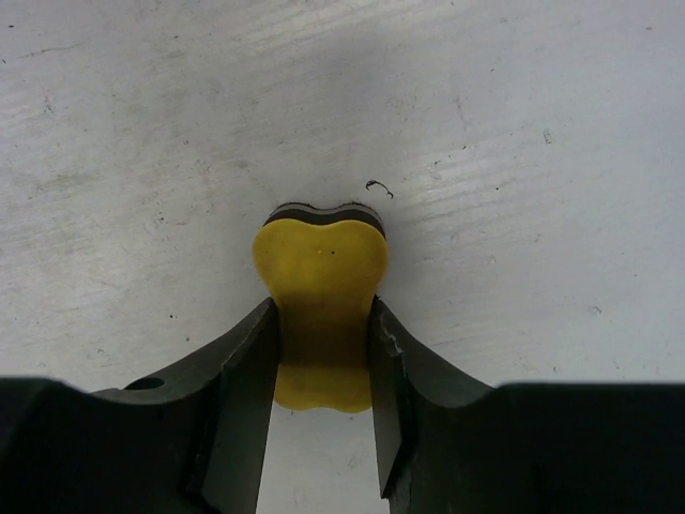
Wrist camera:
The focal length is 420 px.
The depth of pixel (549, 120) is 124 millimetres.
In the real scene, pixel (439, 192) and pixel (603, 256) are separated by 62 millimetres, point to point.
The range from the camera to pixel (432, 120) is 124 millimetres.
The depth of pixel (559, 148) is 127 millimetres.
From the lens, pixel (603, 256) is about 141 millimetres away.
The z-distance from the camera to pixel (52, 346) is 160 millimetres.
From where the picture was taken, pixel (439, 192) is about 133 millimetres away.
